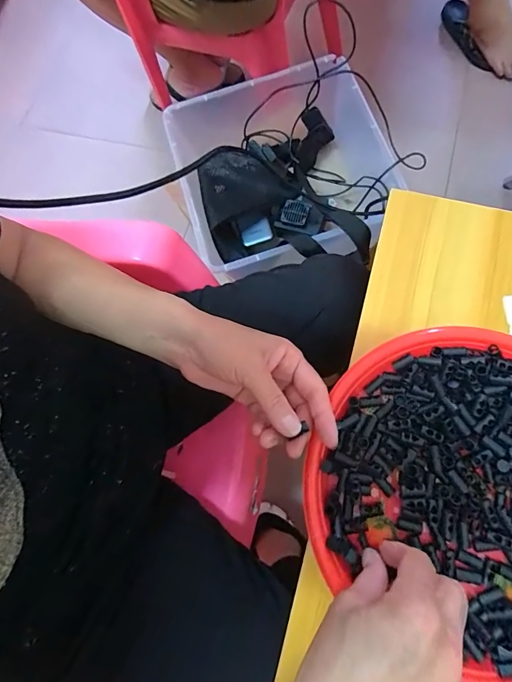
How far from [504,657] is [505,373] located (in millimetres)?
189

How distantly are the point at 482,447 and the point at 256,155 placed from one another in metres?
0.555

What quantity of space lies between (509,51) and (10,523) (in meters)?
1.244

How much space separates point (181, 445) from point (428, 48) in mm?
1200

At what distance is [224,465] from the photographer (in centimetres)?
54.1

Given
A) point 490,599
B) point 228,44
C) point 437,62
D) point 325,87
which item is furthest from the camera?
point 437,62

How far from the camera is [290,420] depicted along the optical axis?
0.288 meters

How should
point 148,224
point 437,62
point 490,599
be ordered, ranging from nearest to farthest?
point 490,599, point 148,224, point 437,62

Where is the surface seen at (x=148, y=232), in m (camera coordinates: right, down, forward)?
(-0.112, -0.119, 0.419)

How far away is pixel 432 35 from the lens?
95.0cm

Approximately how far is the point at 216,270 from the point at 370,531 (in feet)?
1.169

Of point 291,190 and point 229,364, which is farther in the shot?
point 291,190

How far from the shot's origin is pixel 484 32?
32.65 inches

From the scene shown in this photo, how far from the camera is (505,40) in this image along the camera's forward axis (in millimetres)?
803

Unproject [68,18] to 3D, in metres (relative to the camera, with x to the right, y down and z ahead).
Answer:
(-0.772, -1.349, 1.578)

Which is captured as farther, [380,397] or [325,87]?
[325,87]

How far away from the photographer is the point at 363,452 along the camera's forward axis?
313 millimetres

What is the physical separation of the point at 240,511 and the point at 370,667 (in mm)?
329

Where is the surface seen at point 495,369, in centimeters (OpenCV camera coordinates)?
(19.3, 2.2, 29.4)

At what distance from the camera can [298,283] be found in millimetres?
416

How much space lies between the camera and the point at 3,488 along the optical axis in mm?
280

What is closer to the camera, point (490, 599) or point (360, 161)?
point (490, 599)

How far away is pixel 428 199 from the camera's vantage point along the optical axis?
0.353m
